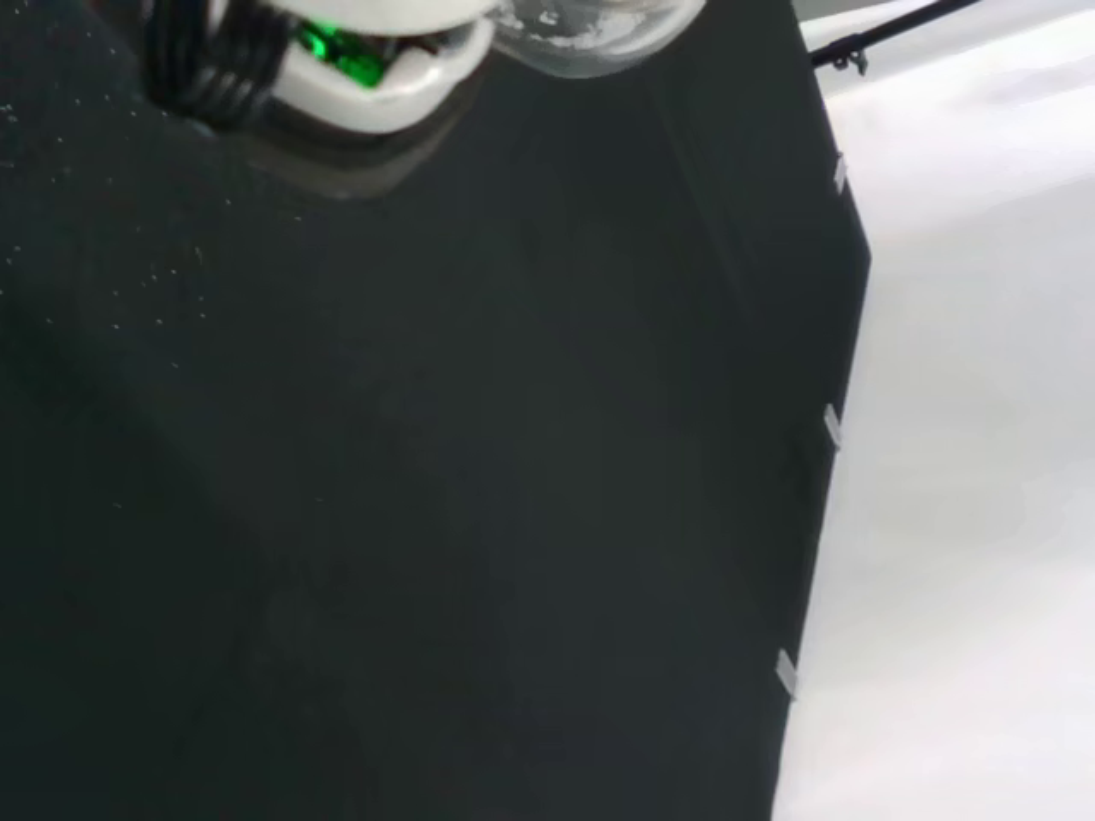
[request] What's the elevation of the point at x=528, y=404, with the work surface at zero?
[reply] 0.0 cm
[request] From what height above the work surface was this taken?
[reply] 28.8 cm
